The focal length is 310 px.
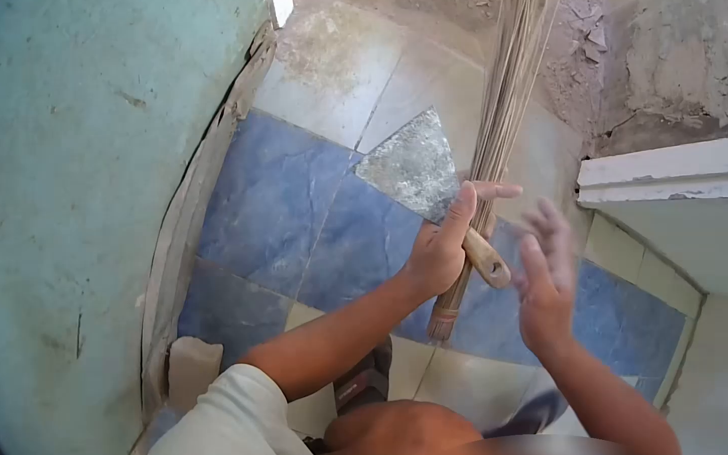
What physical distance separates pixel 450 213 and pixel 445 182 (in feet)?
0.101

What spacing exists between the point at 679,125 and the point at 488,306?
1.903 feet

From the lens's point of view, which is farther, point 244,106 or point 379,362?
point 379,362

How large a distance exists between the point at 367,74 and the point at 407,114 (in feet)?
0.378

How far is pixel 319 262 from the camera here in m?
0.567

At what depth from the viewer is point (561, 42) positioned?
58.3 centimetres

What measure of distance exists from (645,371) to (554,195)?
85.6 cm

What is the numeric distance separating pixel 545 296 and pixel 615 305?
0.706 metres

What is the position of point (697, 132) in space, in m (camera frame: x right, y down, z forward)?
(0.618, -0.174, 0.298)

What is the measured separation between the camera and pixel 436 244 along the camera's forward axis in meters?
0.278

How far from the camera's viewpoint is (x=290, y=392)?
32.9 cm

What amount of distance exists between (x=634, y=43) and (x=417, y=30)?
0.624 metres

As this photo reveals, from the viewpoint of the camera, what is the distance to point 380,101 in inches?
22.22

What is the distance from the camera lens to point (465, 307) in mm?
599

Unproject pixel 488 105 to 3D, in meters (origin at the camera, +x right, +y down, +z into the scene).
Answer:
(0.129, -0.129, 0.290)

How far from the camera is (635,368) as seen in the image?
2.233ft

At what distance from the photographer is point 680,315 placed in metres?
0.700

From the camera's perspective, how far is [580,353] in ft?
0.773

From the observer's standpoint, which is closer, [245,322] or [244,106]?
[244,106]

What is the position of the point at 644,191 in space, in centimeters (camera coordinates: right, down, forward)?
(52.7, -6.2, 40.6)
